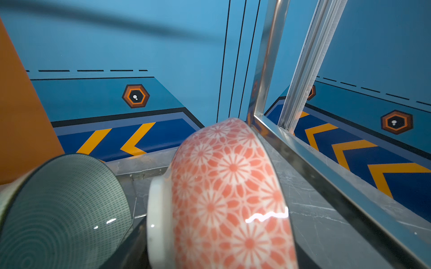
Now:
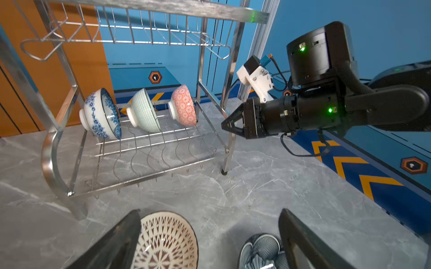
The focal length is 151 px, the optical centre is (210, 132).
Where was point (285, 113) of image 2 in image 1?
out of view
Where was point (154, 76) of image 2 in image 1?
[134, 94]
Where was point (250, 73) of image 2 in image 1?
moved
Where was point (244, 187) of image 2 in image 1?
out of view
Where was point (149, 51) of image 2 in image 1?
[118, 47]
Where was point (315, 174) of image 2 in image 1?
out of view
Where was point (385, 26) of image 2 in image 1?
out of view
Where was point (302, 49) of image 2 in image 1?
moved
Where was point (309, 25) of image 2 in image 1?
out of view
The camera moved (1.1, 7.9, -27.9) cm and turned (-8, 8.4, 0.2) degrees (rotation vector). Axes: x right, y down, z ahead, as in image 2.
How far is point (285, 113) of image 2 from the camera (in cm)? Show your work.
Match in image 1: out of view, so can't triangulate
Depth ≈ 23.8 cm
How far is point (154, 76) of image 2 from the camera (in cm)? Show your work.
Match in image 1: (134, 94)
Lens distortion: small
With the camera's turn undone = (134, 94) rotated by (8, -8.4, -0.2) degrees = (99, 66)
Shift in x = 99 - 154 = -55 px
Pixels from centre = 99 - 210 = -111 px
Depth = (focal length * move right - pixels from centre * move ahead) / shift = (151 * 1.1 - (-111) * (-27.9)) / (-55) = (166.1 - 3096.9) / (-55) = -2930.8 / (-55) = 53.3 cm
